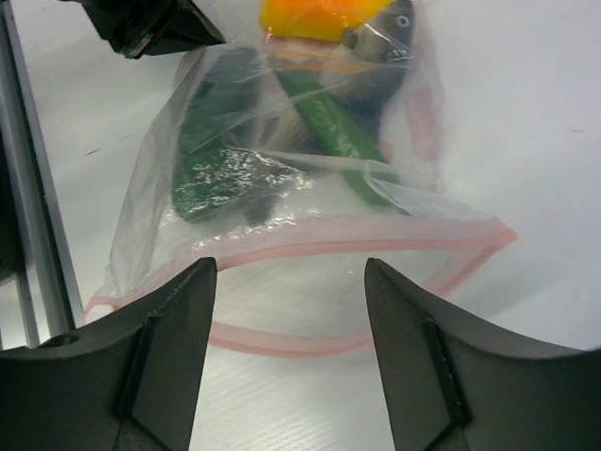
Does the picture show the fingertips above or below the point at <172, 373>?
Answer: The fingertips appear above the point at <172, 373> in the picture.
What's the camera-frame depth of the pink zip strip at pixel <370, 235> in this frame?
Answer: 237 millimeters.
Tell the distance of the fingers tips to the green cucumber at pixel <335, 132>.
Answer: I'd put it at 158 millimeters.
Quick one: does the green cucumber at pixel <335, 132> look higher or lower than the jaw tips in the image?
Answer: The green cucumber at pixel <335, 132> is higher in the image.
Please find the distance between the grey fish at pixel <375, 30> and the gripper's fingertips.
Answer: Looks like 231 millimeters.
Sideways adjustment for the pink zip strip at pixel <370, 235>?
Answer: Close to 48 millimeters to the right.
